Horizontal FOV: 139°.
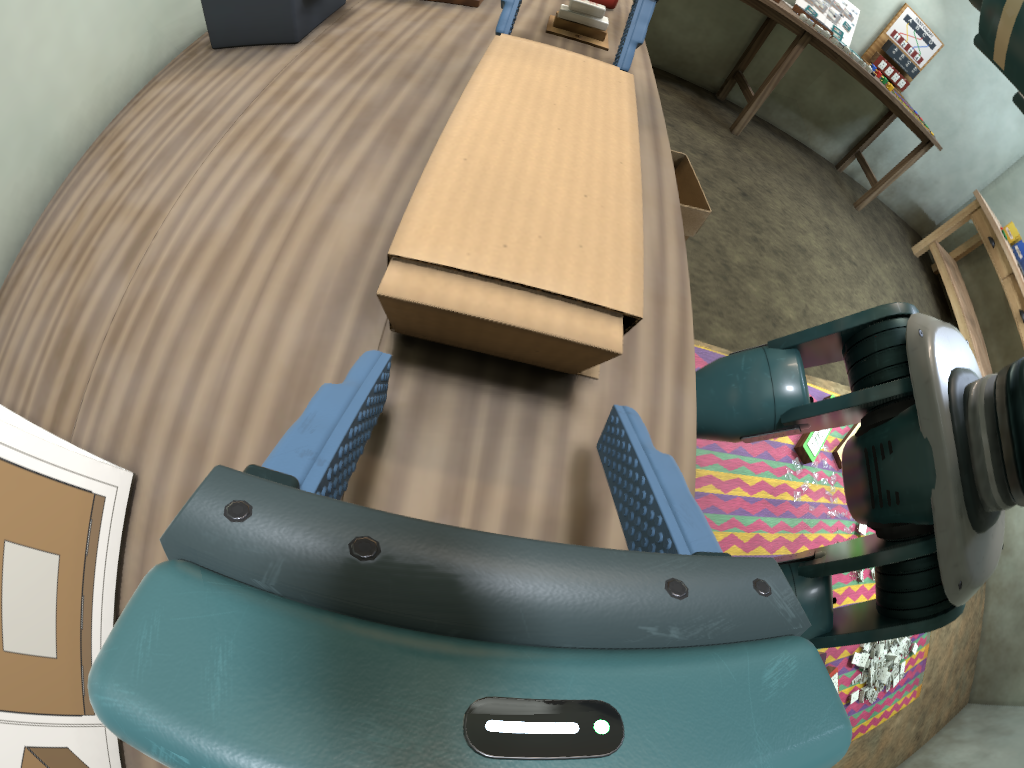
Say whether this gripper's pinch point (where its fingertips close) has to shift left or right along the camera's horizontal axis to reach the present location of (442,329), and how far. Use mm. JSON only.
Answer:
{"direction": "left", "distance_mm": 24}

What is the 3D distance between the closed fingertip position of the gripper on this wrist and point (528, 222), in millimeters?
71

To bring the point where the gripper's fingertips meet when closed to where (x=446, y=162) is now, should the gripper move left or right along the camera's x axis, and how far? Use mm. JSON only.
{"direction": "left", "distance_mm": 23}

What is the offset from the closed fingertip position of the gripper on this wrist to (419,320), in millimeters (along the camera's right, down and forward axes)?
(-32, -32, 12)

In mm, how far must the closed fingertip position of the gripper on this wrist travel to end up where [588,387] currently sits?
73

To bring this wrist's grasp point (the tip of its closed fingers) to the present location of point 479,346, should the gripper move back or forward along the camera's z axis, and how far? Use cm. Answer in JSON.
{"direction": "forward", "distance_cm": 3.8}

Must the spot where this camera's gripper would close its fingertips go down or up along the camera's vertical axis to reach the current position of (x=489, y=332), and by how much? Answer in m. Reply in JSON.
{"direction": "up", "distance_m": 0.027}

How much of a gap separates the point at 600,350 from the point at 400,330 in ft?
0.309

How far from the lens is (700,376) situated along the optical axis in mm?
488

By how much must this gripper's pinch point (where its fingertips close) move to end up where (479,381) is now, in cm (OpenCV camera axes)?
(-1.1, -0.8, 4.8)

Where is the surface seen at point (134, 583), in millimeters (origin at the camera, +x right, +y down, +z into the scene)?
(-184, 97, 130)

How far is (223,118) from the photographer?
22.7cm

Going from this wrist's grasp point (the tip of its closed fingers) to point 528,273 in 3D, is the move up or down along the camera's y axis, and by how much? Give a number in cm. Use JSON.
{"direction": "up", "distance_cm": 4.7}

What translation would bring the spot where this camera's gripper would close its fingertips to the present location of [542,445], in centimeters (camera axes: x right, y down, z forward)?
(1.9, 2.2, 4.4)

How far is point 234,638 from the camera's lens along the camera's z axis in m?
0.035

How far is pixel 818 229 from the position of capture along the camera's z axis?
1.739 m

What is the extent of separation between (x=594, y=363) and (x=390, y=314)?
8.7 cm

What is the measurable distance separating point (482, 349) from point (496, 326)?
0.047 m

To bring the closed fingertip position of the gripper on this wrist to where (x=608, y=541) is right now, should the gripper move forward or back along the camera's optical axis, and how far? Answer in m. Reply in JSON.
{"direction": "forward", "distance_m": 0.035}

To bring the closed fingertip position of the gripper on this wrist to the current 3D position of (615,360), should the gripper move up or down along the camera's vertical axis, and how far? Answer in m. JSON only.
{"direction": "up", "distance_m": 0.019}
